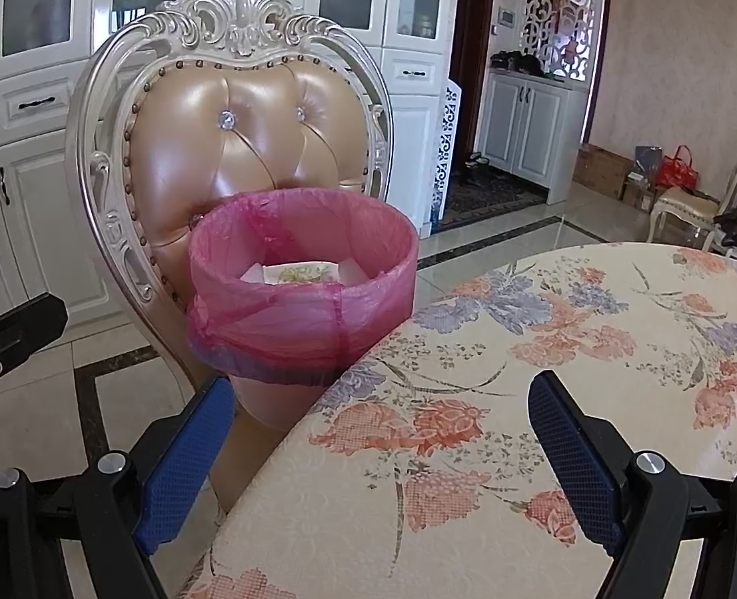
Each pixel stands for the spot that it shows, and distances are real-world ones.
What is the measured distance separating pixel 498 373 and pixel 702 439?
199 mm

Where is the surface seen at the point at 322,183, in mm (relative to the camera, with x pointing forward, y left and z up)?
(580, 68, 168)

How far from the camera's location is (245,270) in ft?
1.640

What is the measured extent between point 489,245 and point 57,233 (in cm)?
214.3

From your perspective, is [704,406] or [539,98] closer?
[704,406]

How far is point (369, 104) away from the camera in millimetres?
663

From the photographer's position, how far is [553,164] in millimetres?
2884

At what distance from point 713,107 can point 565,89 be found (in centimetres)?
162.0

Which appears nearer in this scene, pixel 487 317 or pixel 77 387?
pixel 487 317

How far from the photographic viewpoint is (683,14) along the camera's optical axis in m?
2.232

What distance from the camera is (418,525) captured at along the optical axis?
0.681 feet

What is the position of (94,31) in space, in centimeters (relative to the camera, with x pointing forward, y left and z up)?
(85.3, 86.2, 80.1)

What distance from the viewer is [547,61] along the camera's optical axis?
109.88 inches

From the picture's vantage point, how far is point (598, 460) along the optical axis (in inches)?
2.89

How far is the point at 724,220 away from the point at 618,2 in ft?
8.954

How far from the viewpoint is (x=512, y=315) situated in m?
0.385

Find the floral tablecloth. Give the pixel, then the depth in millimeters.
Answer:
(502, 441), 259 millimeters

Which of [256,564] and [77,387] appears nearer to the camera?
[256,564]
